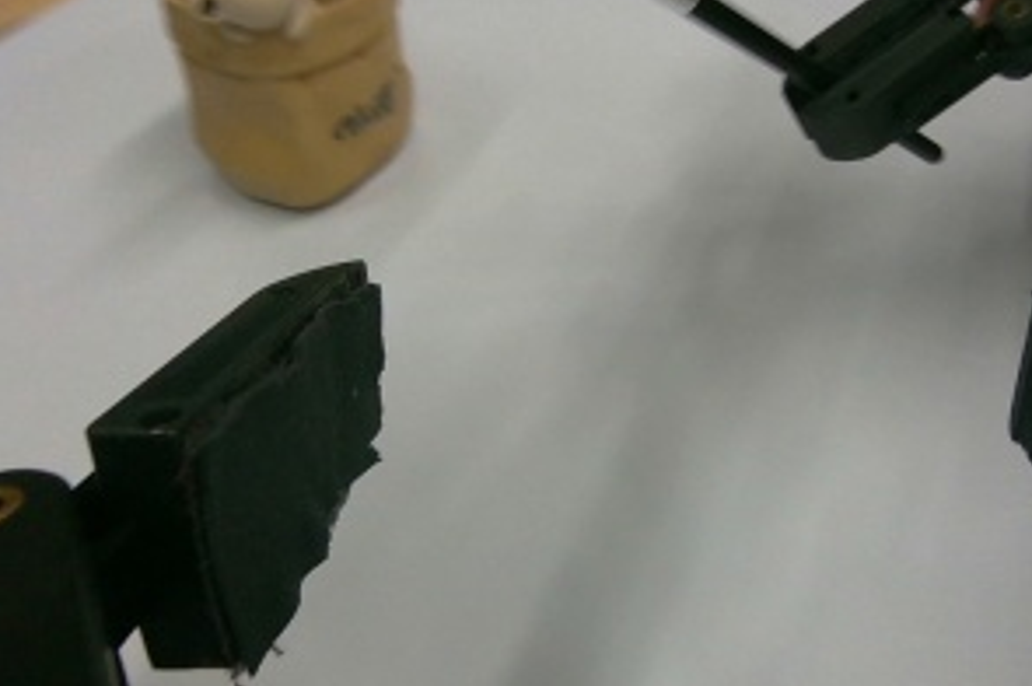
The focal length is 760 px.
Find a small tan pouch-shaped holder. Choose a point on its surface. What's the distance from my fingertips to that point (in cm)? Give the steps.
Where the fingertips would meet: at (691, 331), depth ≈ 11.4 cm
Small tan pouch-shaped holder: at (299, 96), depth ≈ 25.7 cm
Ahead = object depth - fingertip depth = 25.7 - 11.4 = 14.3 cm
Right of the fingertips ≈ -12.1 cm
Down from the fingertips ≈ -7.0 cm
Straight-line distance = sqrt(ahead^2 + right^2 + down^2) = sqrt(14.3^2 + (-12.1)^2 + (-7.0)^2) = 20.0 cm
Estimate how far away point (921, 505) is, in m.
0.24
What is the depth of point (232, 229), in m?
0.29
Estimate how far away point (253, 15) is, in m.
0.23
